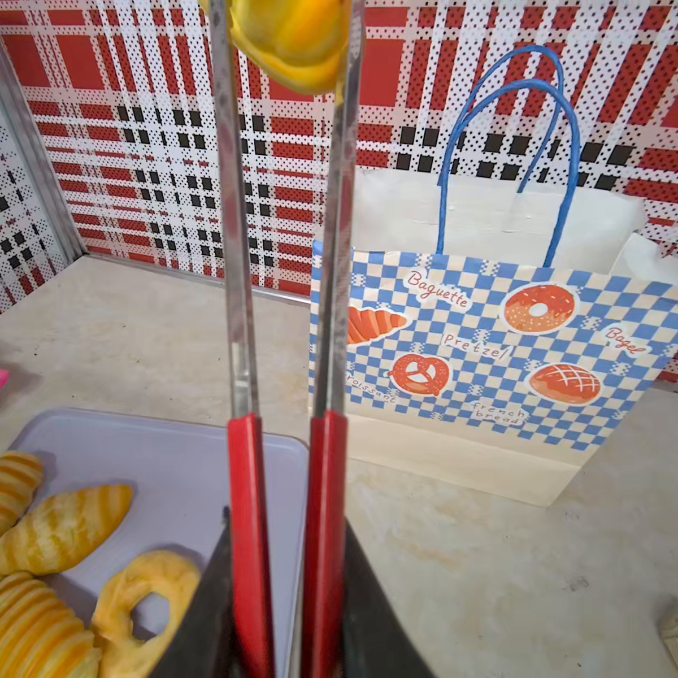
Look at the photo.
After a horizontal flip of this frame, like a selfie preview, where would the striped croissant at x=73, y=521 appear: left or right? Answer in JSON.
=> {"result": "right"}
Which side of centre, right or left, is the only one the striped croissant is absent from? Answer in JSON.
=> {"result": "right"}
